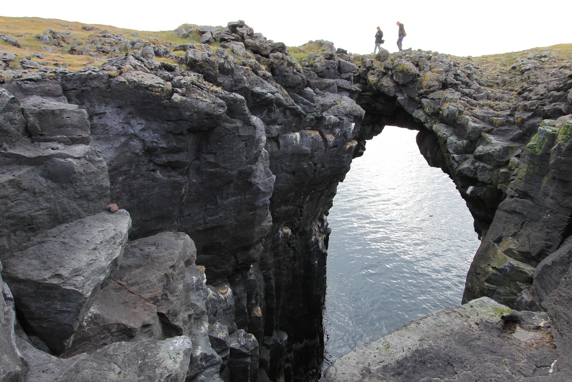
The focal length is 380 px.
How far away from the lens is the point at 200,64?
17774mm

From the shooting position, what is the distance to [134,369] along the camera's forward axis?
8.33m

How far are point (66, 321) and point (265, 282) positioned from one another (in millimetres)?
19271

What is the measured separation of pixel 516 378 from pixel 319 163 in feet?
64.4

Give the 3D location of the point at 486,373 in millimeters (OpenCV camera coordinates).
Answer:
(4818, 4382, 8703)

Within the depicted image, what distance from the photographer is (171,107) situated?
1503cm

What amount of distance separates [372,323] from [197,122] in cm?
3014

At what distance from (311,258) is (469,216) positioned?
127 feet

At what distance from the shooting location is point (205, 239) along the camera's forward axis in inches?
784

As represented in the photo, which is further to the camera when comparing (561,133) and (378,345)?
(561,133)

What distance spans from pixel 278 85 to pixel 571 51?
28668 mm

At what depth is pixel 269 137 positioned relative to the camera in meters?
23.0

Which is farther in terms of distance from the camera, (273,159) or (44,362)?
(273,159)

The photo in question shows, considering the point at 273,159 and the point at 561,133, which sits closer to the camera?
the point at 561,133

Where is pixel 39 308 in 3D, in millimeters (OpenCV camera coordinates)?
(-5834, 2811, 9358)

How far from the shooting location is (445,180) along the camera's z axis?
75961 mm

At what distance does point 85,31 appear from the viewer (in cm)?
2198

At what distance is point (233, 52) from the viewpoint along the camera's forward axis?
22147 mm

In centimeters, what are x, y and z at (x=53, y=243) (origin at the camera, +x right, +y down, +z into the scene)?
(-616, 140, 1050)

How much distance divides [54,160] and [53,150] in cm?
40

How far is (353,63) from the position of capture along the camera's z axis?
111ft

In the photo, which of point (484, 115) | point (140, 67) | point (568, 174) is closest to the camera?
point (140, 67)

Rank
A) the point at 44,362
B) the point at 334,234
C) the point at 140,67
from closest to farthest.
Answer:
the point at 44,362 → the point at 140,67 → the point at 334,234
